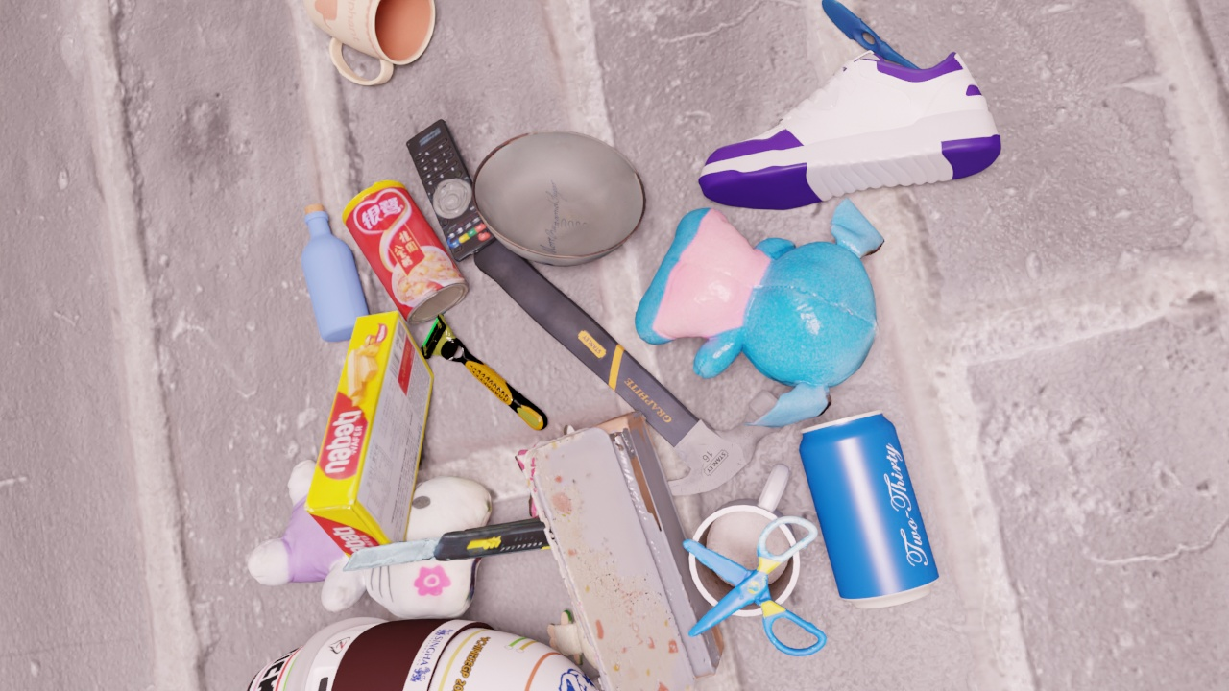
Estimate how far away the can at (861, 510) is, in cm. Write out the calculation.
Opposite edges: (841, 418), (894, 604)
Physical size across the view ~ 15.6 cm
Size in pixels = sqrt((894 - 841)**2 + (604 - 418)**2) = 193 px
Focal length ~ 880 px
Distance = focal length * physical size / size in pixels = 880 * 15.6 / 193 = 71.1 cm
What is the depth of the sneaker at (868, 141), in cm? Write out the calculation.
Opposite edges: (699, 179), (996, 125)
Physical size across the view ~ 25.5 cm
Size in pixels = sqrt((996 - 699)**2 + (179 - 125)**2) = 302 px
Distance = focal length * physical size / size in pixels = 880 * 25.5 / 302 = 74.3 cm
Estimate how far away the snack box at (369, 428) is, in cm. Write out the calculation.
Opposite edges: (398, 312), (342, 524)
Physical size across the view ~ 18.3 cm
Size in pixels = sqrt((398 - 342)**2 + (524 - 312)**2) = 219 px
Distance = focal length * physical size / size in pixels = 880 * 18.3 / 219 = 73.5 cm
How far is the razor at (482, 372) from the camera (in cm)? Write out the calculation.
Opposite edges: (431, 325), (541, 430)
Physical size across the view ~ 14.0 cm
Size in pixels = sqrt((541 - 431)**2 + (430 - 325)**2) = 152 px
Distance = focal length * physical size / size in pixels = 880 * 14.0 / 152 = 81.1 cm
